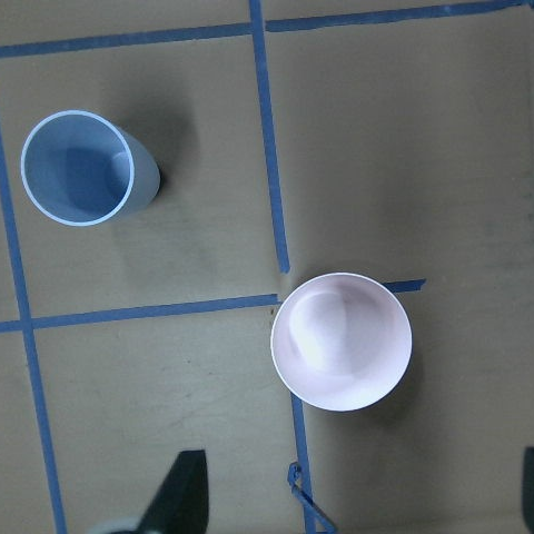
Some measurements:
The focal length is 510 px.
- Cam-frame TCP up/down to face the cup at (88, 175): up
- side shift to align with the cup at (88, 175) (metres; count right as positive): -0.215
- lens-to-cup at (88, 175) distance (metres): 0.434
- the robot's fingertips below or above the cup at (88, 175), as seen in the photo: below
